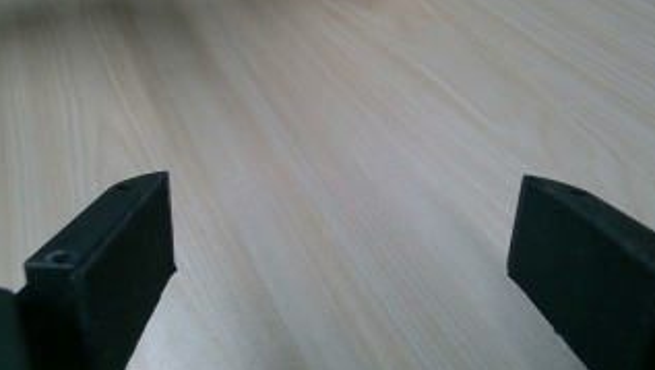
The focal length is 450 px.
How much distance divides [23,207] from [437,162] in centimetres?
18.1

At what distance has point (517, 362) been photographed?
0.144 meters

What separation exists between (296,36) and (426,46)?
7.3 cm

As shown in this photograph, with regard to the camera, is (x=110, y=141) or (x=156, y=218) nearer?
(x=156, y=218)

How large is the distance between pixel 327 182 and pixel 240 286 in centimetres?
5.6

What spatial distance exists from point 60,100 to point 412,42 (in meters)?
0.195

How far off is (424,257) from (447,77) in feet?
0.339

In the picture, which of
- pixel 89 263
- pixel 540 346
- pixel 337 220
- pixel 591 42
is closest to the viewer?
pixel 89 263

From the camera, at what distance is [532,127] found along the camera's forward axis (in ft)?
0.670

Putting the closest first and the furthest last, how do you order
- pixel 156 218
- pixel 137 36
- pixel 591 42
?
pixel 156 218, pixel 591 42, pixel 137 36

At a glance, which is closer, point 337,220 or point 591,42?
point 337,220

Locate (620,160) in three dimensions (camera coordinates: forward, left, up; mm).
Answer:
(190, -119, 10)

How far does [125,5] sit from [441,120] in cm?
22.6

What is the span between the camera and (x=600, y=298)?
0.079 meters

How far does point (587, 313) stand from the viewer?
0.082m

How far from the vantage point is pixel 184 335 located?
15.2cm

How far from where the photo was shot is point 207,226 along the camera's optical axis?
17.8 centimetres

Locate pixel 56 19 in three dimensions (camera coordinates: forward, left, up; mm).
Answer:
(284, 182, 111)

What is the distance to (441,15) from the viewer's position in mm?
262

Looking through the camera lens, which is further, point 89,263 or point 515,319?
point 515,319

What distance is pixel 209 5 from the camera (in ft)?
0.931

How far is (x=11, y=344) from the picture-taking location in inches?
2.05

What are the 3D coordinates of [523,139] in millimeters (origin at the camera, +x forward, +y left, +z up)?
(200, -85, 20)
